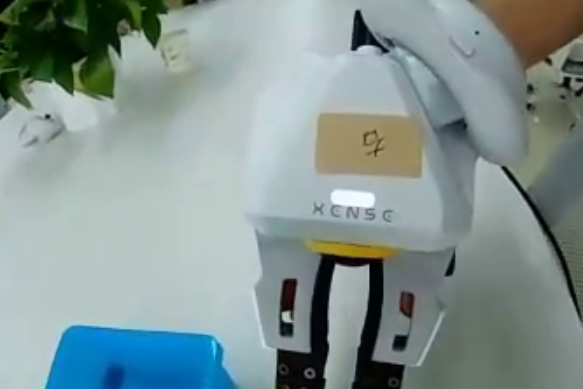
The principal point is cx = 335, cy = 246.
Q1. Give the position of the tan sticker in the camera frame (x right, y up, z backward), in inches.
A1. [0.2, 0.9, -3.5]

